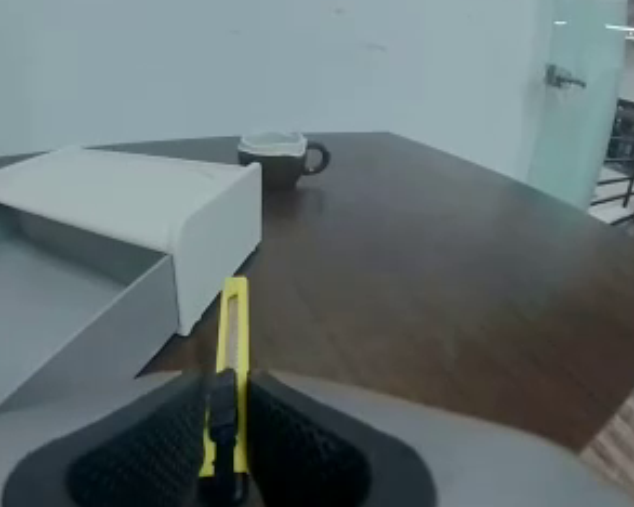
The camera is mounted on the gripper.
Q: Need depth of pixel (x=420, y=198) from the camera. Report lengths in mm. Just the number.
A: 506
Q: Find the real distance, not the image one, between pixel (x=87, y=291) and pixel (x=143, y=243). Report lengths in mm. Just the number.
A: 96
Q: How far away from the viewer does pixel (x=399, y=7) sit? Report lengths in mm. Just the number.
A: 809
Q: From where this photo was taken, how far away is pixel (x=438, y=81)? Report lengths in mm. Just the number.
A: 991
Q: Is pixel (x=219, y=31) nearer to the point the photo was taken from than pixel (x=87, y=291)?
A: No.
Q: Of the two, pixel (x=91, y=170) and pixel (x=143, y=243), which is closest to the camera?
A: pixel (x=143, y=243)
